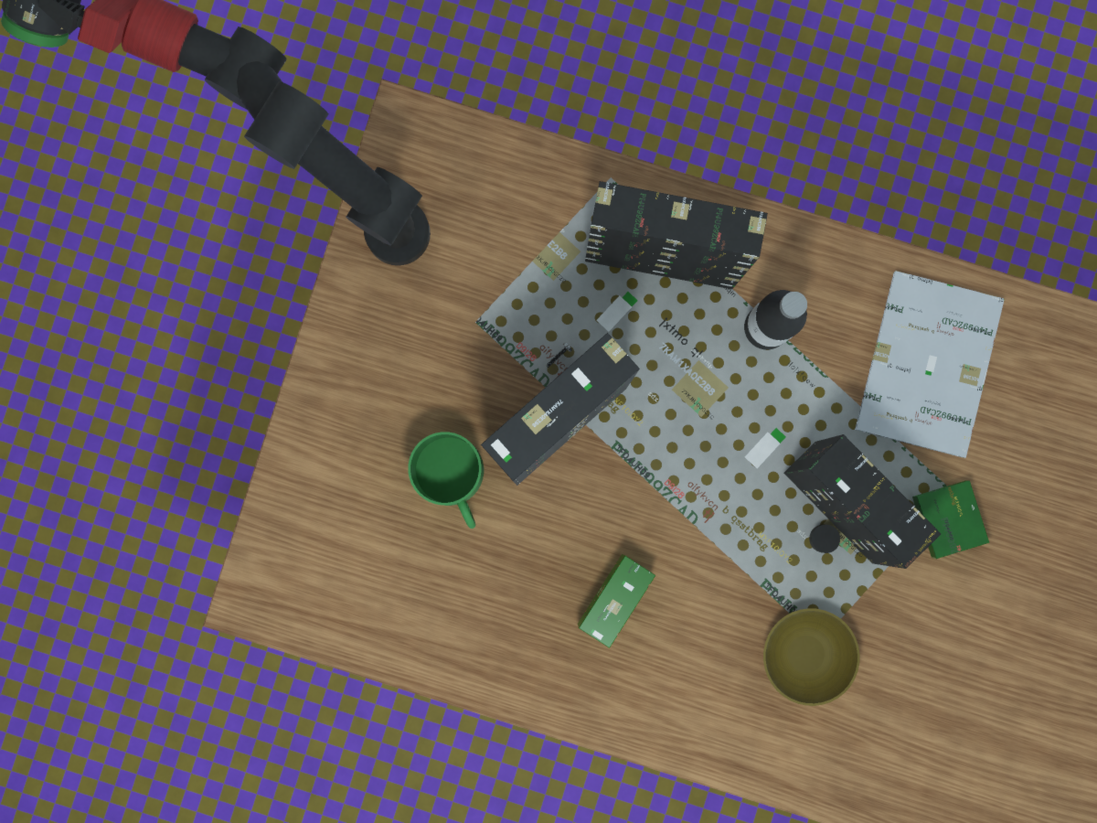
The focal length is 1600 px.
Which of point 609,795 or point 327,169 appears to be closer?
point 327,169

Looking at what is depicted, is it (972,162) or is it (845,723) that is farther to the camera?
(972,162)

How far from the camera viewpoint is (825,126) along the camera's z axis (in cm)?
297.7

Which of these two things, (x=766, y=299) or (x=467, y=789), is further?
(x=467, y=789)

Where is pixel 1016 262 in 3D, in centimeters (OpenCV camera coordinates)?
(86.6, -27.5, 296.3)

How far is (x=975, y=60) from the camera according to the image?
117.57 inches

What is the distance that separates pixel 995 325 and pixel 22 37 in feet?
4.09

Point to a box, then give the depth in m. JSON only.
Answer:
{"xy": [615, 601], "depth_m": 1.999}

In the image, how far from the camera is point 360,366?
2096mm

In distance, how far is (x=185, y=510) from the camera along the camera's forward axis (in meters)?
2.93

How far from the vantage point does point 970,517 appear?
2.06 metres

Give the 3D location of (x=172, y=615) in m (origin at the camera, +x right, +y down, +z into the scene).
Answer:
(-0.686, 0.373, 2.916)

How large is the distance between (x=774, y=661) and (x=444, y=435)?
0.52m

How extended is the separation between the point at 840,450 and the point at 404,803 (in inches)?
53.03

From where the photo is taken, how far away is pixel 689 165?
116.99 inches

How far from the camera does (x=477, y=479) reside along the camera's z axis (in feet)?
6.55

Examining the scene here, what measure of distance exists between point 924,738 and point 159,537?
1485mm

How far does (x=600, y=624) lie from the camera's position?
6.553 feet
